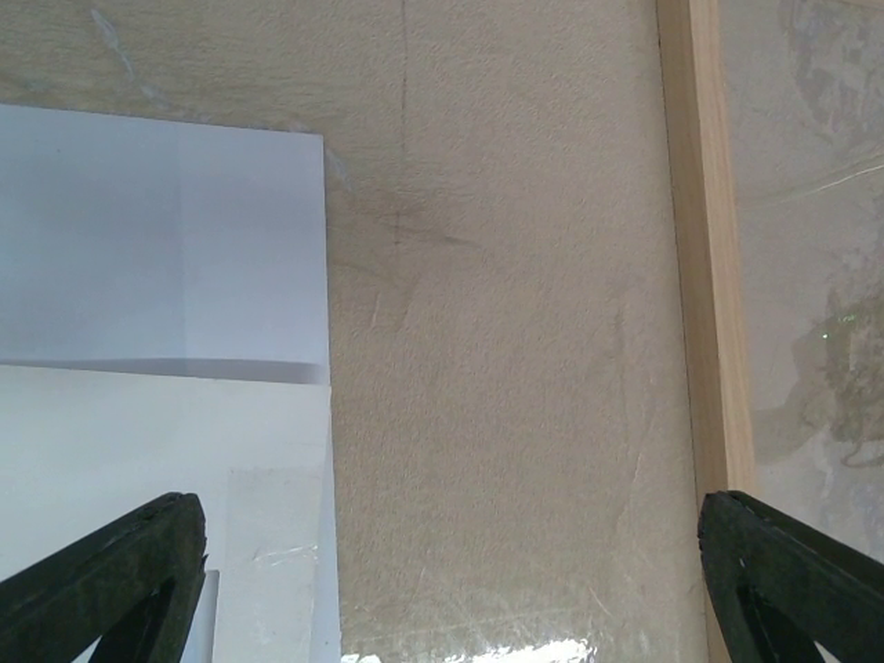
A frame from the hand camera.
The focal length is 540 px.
- Tell me whether the wood strip at (705, 206) is above or below the gripper axis in the wrist view, and how far. Answer in cm. Leave out the unit. Use signs: + is down.
= -2.5
- In which lateral direction, left or right, does the wood strip at (705, 206) sit relative to the gripper?
= right
- find the forward offset of the wood strip at (705, 206) from the fingertips along the gripper's pointing direction
Answer in cm. Leave out the unit.
= 14.3
